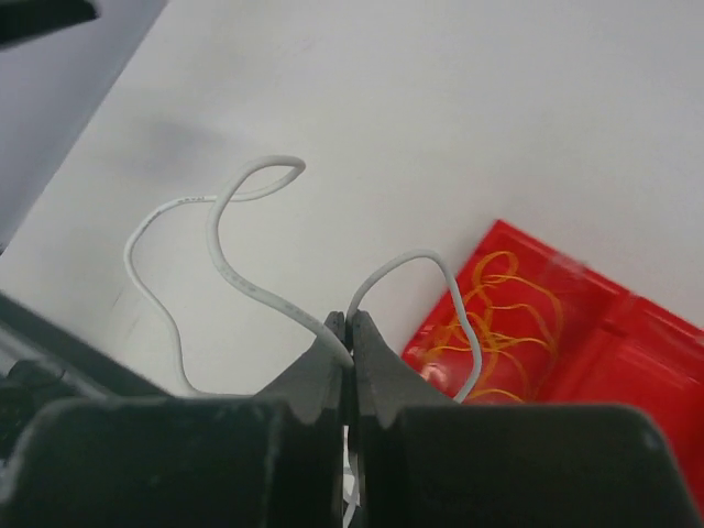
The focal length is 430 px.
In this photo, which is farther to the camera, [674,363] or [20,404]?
[20,404]

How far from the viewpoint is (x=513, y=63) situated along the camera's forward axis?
19.86 inches

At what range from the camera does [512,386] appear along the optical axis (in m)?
0.38

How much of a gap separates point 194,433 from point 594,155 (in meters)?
0.51

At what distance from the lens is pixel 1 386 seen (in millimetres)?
392

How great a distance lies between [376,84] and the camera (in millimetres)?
535

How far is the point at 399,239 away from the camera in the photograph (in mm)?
463

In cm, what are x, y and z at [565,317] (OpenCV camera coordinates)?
(19.0, 4.2, 38.2)

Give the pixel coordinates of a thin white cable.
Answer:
[219,259]

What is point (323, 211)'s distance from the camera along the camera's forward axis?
1.616 feet

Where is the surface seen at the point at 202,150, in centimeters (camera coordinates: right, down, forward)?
(-19.6, -15.6, 55.7)

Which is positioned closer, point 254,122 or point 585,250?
point 585,250

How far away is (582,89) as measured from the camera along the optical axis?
47.5cm

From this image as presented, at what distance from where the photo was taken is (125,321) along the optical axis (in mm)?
502

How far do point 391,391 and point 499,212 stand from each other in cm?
40.6

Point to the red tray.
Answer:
(616, 364)

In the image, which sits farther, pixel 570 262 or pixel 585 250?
pixel 585 250

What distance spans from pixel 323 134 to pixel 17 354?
46.4 cm

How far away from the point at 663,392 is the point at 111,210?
63.9 cm
